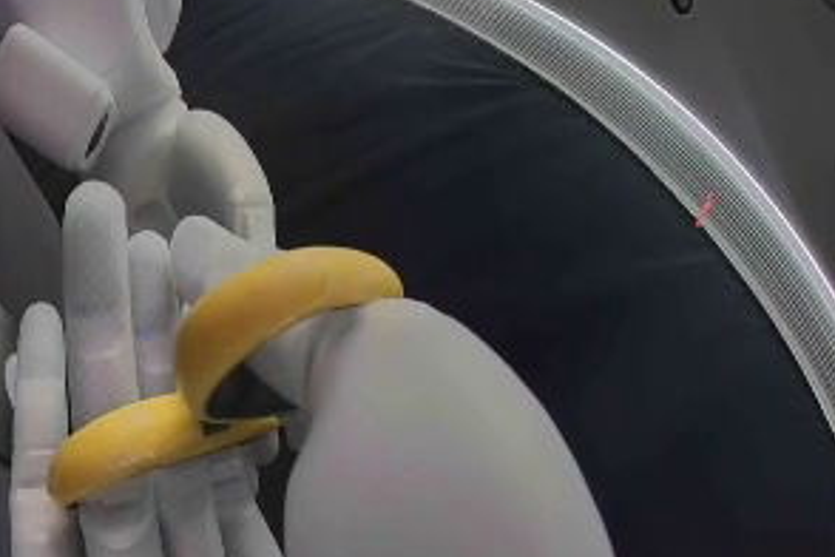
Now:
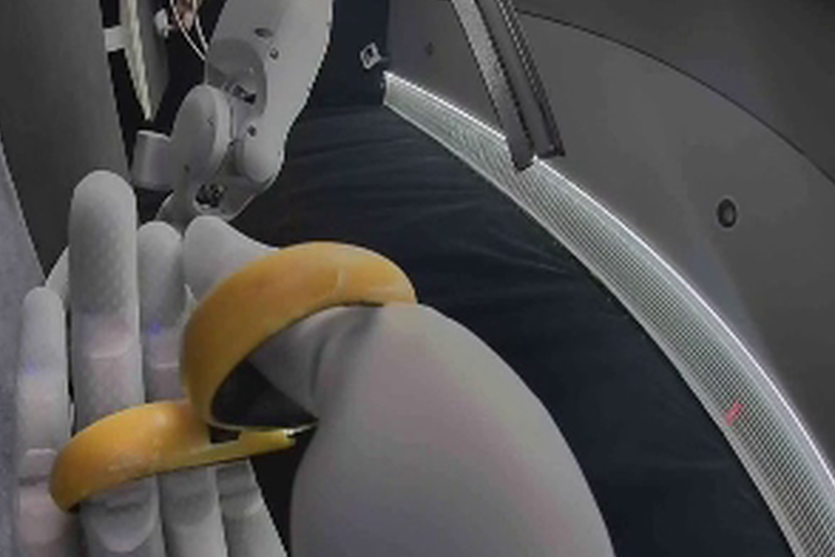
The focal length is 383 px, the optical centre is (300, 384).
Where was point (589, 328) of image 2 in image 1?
[550, 138]
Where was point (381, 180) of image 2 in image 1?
[299, 35]
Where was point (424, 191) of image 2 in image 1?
[348, 33]
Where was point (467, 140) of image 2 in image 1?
out of view
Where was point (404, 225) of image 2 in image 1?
[334, 76]
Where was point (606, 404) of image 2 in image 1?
[581, 216]
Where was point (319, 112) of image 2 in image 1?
out of view
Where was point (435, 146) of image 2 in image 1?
out of view
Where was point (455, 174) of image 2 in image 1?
[377, 6]
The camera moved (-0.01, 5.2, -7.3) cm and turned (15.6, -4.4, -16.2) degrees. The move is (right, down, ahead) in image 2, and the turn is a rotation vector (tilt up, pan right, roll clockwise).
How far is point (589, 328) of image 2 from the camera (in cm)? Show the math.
Same point in image 1: (550, 138)
Lens distortion: too large to triangulate
Estimated depth ≈ 110.2 cm
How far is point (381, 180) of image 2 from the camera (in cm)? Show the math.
Same point in image 1: (299, 35)
Lens distortion: too large to triangulate
Estimated depth ≈ 167.2 cm
